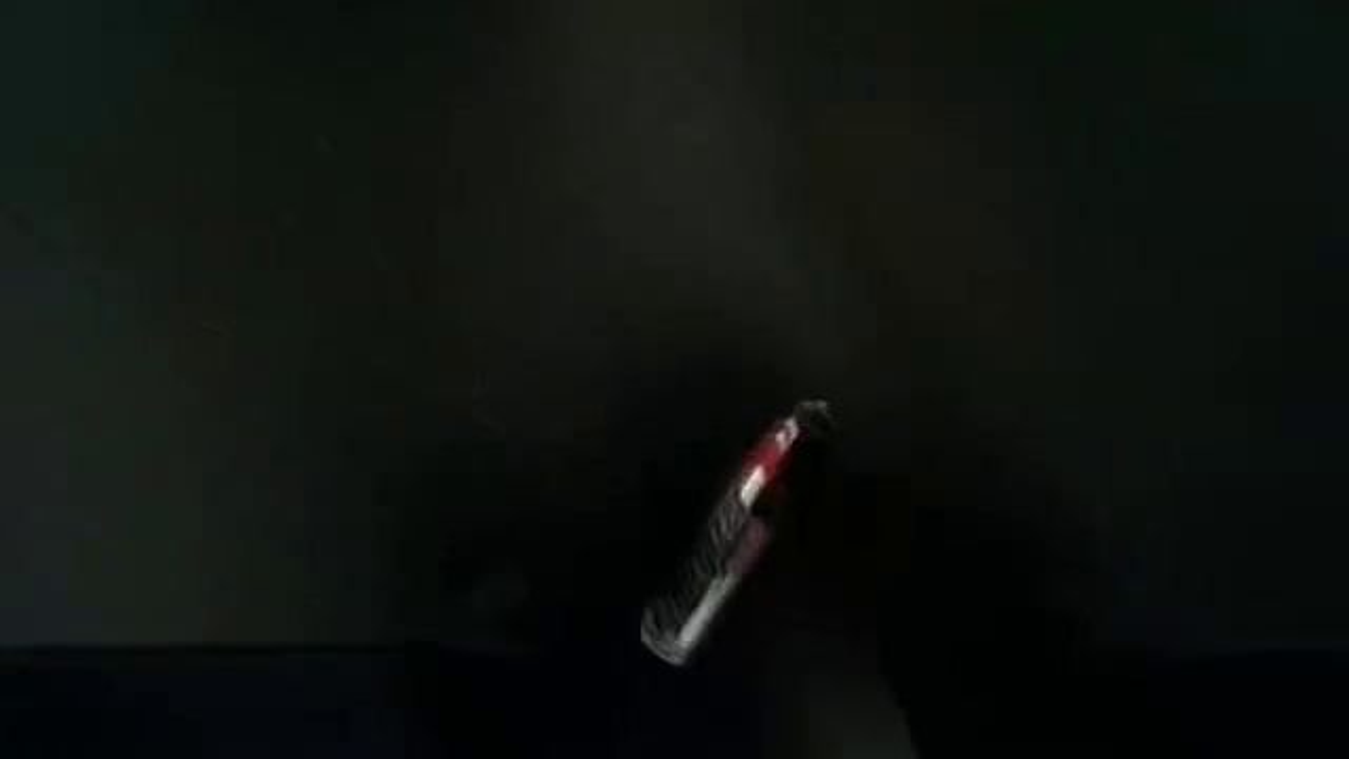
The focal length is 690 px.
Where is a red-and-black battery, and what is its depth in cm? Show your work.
Location: (681, 612)
Edges: (655, 651), (823, 401)
Apparent size = √((823 − 655)² + (651 − 401)²) = 301 px
True size ≈ 4.9 cm
Depth = focal length × true size ÷ apparent size = 690 × 4.9 ÷ 301 = 11.2 cm
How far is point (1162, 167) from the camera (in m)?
0.12
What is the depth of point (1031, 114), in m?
0.12
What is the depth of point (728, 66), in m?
0.12
